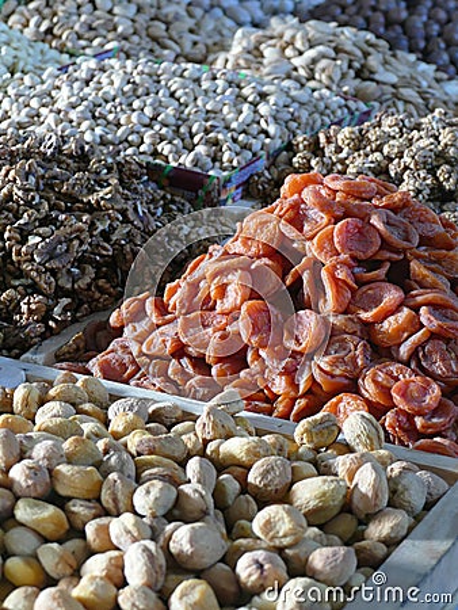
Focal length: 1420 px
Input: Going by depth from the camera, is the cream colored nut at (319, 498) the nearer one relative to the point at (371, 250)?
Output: yes
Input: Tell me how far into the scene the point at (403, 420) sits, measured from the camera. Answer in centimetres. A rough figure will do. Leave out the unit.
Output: 78
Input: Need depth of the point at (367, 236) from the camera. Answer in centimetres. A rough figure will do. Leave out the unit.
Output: 84
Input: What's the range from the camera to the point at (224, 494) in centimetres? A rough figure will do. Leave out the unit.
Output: 64
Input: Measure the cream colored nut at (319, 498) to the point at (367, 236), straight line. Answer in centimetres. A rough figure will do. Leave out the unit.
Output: 24
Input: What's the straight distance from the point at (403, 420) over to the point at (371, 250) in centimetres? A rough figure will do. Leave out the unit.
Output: 11
